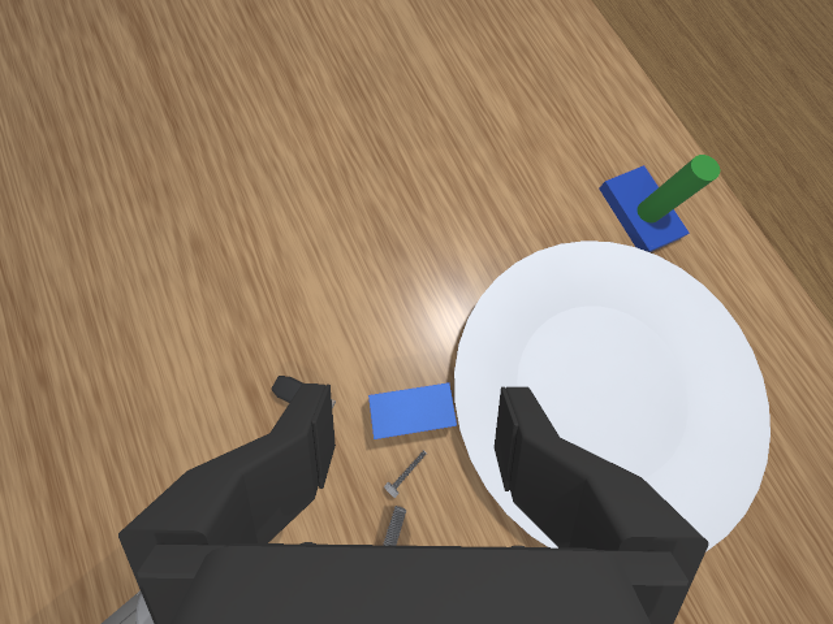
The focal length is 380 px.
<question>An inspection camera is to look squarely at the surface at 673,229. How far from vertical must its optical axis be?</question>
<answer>0°</answer>
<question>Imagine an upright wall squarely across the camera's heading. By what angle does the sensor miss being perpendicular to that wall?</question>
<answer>15°</answer>
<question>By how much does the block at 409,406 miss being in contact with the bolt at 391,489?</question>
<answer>0.5 inches</answer>
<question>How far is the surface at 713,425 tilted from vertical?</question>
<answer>70°</answer>
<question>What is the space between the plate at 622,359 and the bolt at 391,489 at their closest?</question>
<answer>1.0 inches</answer>
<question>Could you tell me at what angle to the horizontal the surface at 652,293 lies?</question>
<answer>16°</answer>
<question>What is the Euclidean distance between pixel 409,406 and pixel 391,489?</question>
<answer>2.0 inches</answer>
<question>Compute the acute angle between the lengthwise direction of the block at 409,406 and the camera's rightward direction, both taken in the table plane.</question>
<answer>9°</answer>
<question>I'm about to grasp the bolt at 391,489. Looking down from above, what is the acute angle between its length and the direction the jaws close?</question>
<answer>47°</answer>
